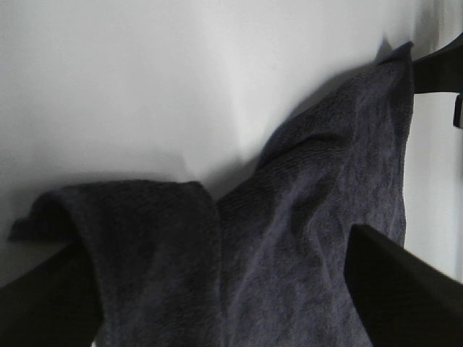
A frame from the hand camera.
[request] How much more forward travel do the fingers need to be level with the dark towel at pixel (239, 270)? (Unit: cm) Round it. Digits only.
[reply] 3
[request] What lateral and vertical jog brings the TCP onto the line toward the dark towel? (Unit: cm) Round it.
[reply] 0 to the right, 3 down
